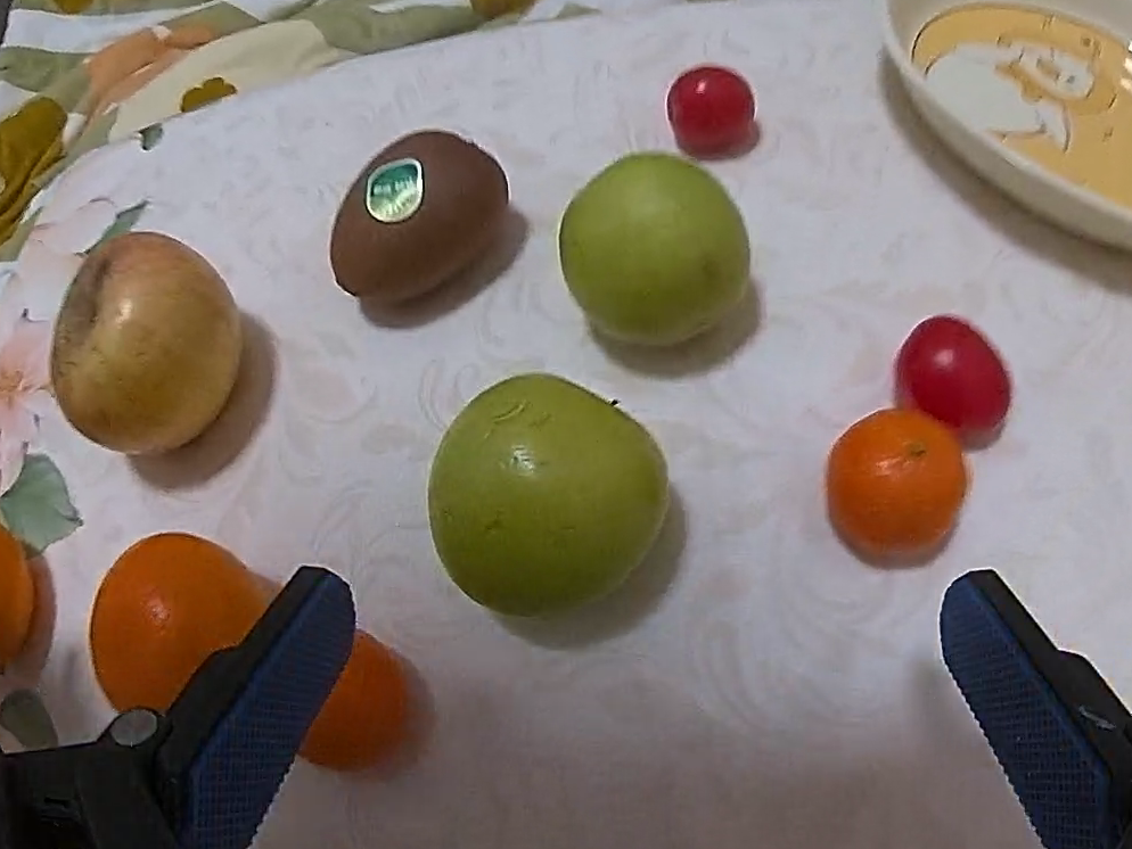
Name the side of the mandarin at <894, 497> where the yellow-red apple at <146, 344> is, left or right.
left

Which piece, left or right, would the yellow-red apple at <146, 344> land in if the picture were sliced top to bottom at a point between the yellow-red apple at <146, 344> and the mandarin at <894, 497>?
left

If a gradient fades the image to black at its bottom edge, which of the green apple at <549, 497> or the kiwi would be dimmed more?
the green apple

